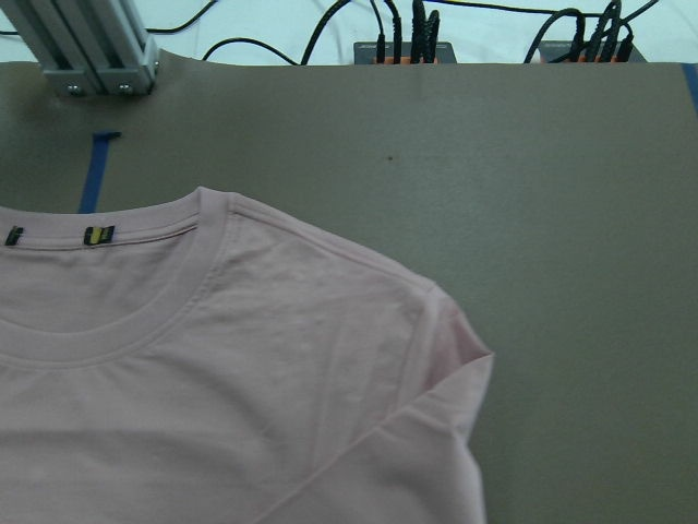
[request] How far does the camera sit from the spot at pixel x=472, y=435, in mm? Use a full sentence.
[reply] The distance between the lens and the spot at pixel x=472, y=435 is 260 mm.
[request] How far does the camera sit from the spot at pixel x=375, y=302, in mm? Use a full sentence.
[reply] The distance between the lens and the spot at pixel x=375, y=302 is 287 mm.
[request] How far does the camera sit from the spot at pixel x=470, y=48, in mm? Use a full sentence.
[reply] The distance between the lens and the spot at pixel x=470, y=48 is 494 mm.
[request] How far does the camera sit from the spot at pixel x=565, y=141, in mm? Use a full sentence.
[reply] The distance between the lens and the spot at pixel x=565, y=141 is 333 mm.
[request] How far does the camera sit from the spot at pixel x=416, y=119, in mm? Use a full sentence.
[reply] The distance between the lens and the spot at pixel x=416, y=119 is 338 mm.
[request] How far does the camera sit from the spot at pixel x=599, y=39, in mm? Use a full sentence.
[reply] The distance between the lens and the spot at pixel x=599, y=39 is 417 mm.
